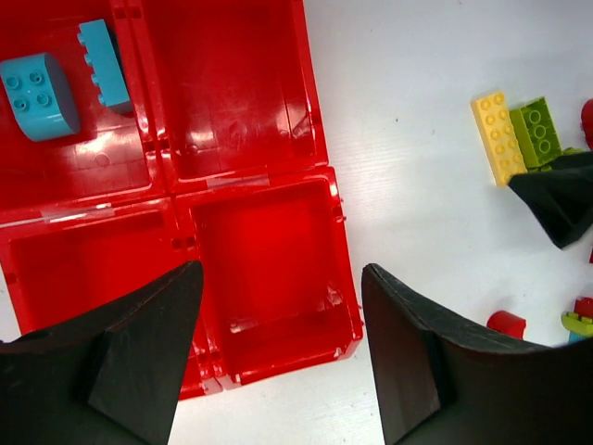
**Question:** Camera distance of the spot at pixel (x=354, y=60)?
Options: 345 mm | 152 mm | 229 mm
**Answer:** 345 mm

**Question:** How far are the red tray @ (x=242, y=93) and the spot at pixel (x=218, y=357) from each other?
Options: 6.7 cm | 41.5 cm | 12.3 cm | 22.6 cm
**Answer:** 22.6 cm

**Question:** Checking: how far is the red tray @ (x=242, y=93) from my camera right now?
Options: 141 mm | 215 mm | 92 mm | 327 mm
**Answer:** 327 mm

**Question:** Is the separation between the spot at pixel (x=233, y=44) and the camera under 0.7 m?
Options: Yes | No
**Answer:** Yes

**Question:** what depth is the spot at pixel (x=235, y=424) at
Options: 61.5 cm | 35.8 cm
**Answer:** 35.8 cm

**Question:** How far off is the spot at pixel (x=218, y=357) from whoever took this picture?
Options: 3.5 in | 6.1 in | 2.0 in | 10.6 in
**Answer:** 10.6 in

